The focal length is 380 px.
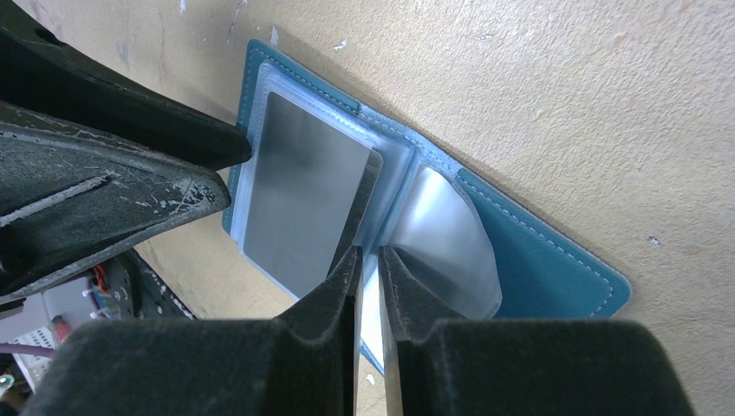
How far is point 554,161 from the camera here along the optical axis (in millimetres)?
106

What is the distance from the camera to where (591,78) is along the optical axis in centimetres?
9.5

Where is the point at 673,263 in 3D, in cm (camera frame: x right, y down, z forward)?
(7.7, 1.3, 9.6)

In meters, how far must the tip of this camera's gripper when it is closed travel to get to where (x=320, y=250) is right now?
0.02

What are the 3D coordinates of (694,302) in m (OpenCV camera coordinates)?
(0.082, 0.023, 0.096)

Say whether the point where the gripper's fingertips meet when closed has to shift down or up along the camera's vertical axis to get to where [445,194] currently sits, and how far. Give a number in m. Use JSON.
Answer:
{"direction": "up", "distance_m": 0.022}

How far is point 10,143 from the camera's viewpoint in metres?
0.10

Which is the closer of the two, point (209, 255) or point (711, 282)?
point (711, 282)

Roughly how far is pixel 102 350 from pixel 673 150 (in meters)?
0.11

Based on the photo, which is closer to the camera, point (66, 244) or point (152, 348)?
point (152, 348)

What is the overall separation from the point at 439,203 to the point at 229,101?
126 mm

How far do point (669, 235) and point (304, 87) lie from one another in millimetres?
123

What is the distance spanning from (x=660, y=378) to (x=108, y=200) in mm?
140

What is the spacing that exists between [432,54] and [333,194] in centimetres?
6.1

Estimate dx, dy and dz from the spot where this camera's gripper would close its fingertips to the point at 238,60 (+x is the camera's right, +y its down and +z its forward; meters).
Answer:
(-0.062, -0.088, 0.026)

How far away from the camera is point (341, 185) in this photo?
140 mm

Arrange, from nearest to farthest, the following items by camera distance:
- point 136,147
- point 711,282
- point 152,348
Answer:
point 152,348, point 711,282, point 136,147

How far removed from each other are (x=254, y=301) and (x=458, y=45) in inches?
7.53

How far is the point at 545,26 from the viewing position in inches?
3.84

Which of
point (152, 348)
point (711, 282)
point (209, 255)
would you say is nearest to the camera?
point (152, 348)

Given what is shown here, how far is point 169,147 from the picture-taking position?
5.84 inches

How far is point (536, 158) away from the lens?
0.11m

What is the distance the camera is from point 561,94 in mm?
100

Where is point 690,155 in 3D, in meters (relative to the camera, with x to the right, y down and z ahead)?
(0.074, -0.014, 0.088)

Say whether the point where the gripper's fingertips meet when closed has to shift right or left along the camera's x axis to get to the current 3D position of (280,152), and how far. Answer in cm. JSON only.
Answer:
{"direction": "left", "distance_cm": 3.7}

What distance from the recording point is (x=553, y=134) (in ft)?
0.34

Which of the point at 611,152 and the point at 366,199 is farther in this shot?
the point at 366,199
